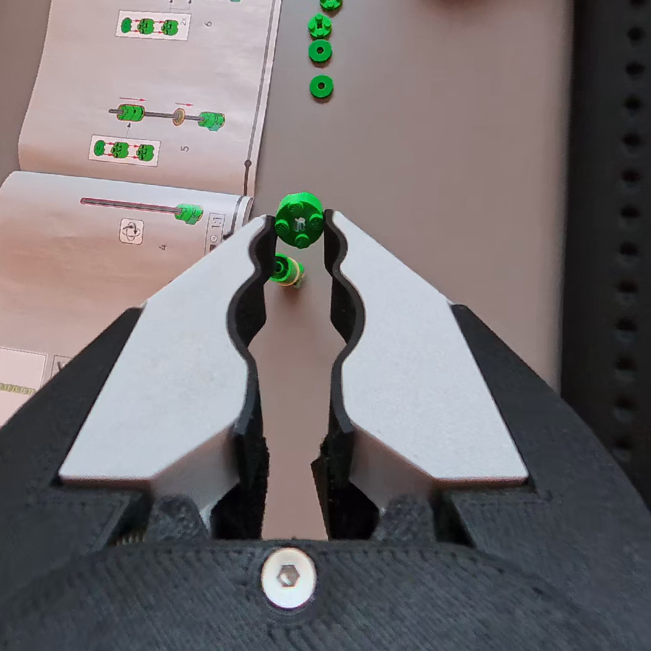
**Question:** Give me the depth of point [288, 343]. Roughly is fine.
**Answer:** 30 centimetres

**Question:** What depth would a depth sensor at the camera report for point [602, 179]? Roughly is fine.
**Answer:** 26 centimetres

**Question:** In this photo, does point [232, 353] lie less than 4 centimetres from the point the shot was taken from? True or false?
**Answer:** false

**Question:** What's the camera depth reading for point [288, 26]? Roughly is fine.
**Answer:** 29 centimetres

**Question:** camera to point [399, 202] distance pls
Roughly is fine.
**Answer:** 29 centimetres

